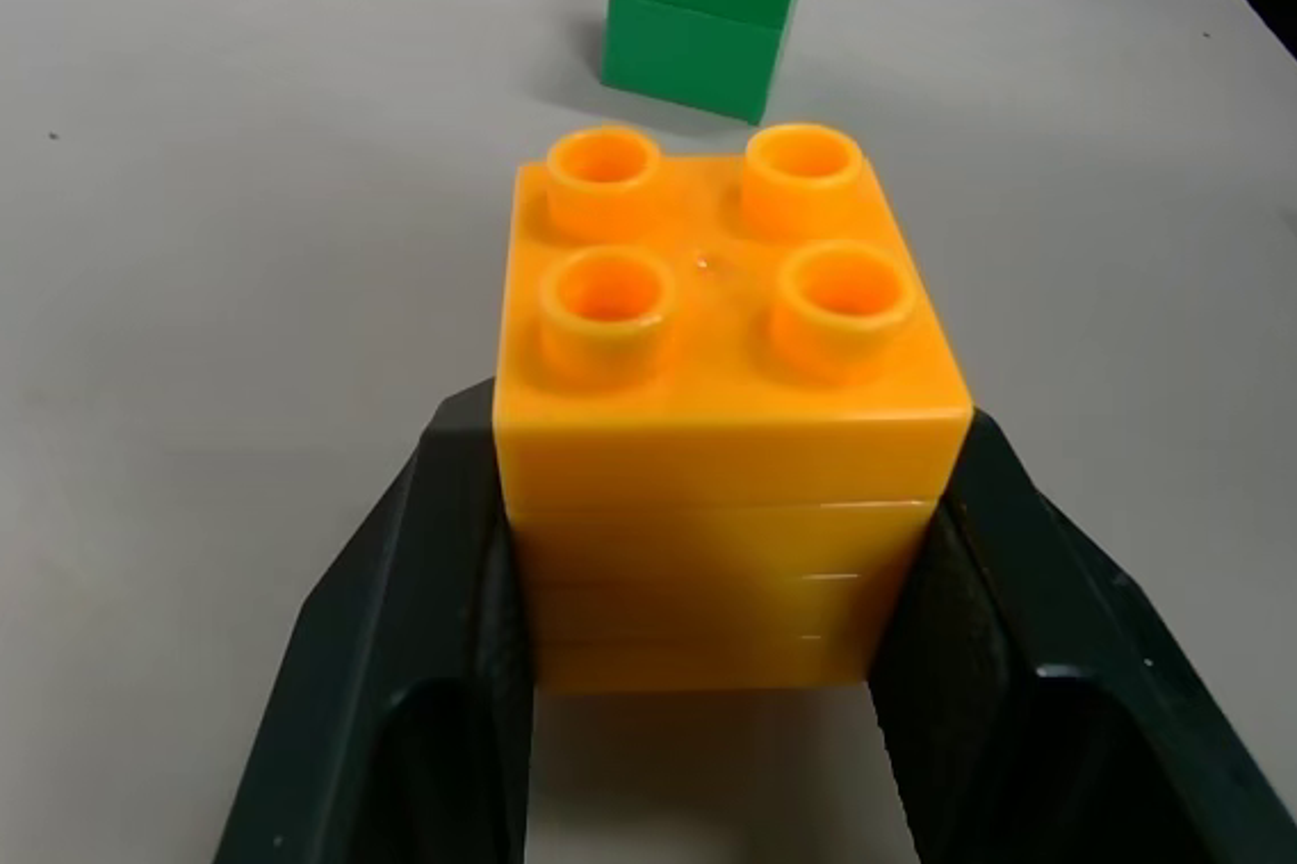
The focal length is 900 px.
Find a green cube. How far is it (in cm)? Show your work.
Location: (675, 53)
Edge pixels: (606, 39), (771, 76)
Size in pixels = sqrt((771 - 606)^2 + (76 - 39)^2) = 169 px
Real size ≈ 3.3 cm
Distance = focal length * real size / size in pixels = 900 * 3.3 / 169 = 17.6 cm
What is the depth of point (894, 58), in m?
0.20
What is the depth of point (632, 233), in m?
0.08
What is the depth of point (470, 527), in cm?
6.6
